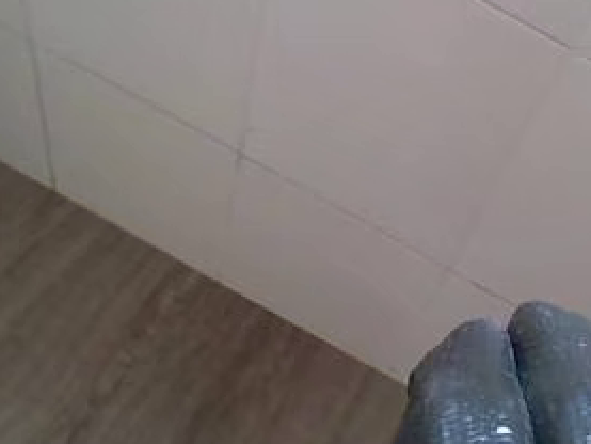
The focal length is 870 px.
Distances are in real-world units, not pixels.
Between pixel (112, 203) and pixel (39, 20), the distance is 20.2cm.
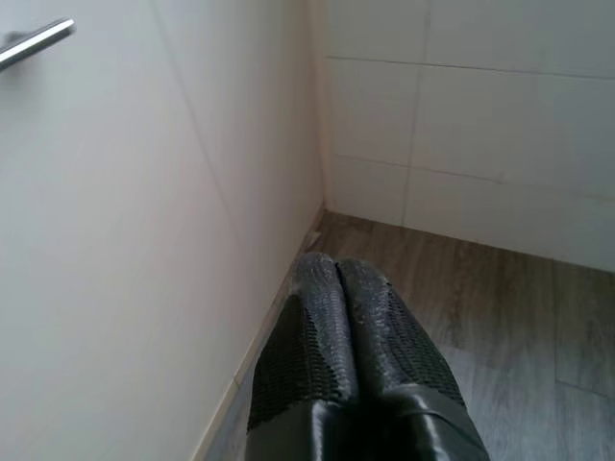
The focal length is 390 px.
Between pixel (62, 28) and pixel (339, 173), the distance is 76.6cm.
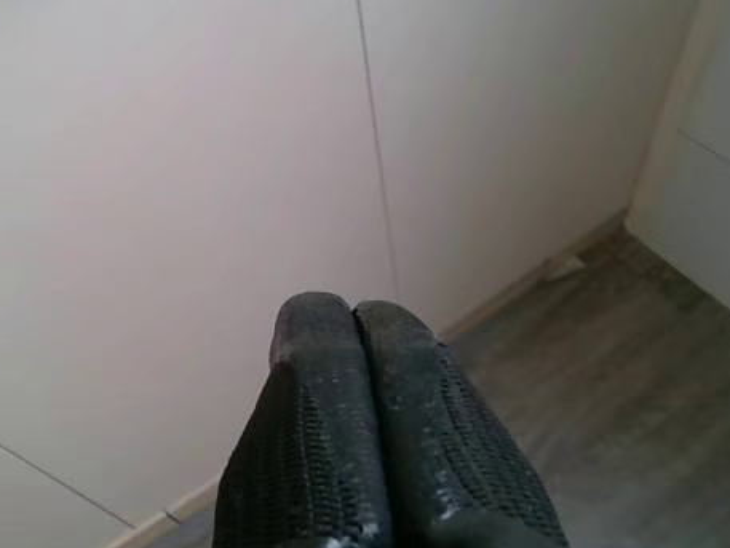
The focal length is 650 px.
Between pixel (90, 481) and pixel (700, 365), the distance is 73.5cm.
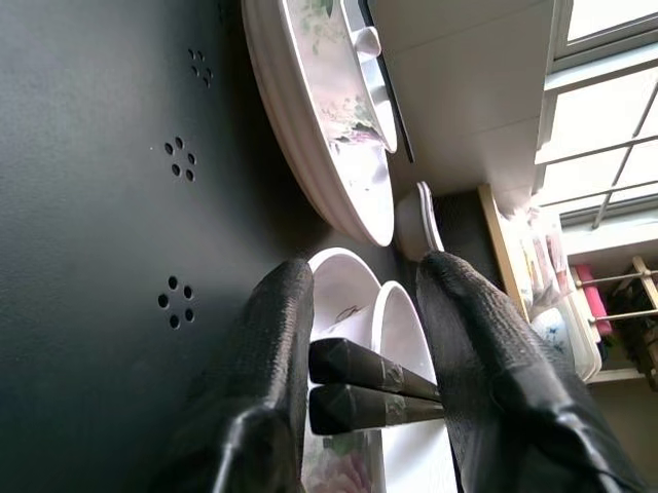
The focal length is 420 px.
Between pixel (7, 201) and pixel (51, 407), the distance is 4.7cm.
